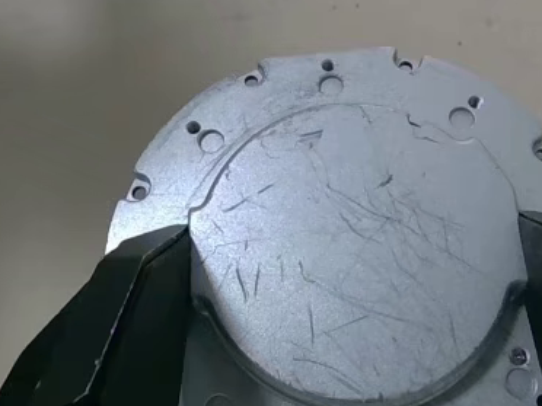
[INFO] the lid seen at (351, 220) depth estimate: 0.10m.
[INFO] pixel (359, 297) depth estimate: 0.09m.
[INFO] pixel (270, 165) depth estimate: 0.10m.
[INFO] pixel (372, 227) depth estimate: 0.10m.
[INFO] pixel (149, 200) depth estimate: 0.10m.
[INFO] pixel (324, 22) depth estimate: 0.14m.
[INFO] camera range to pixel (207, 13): 0.14m.
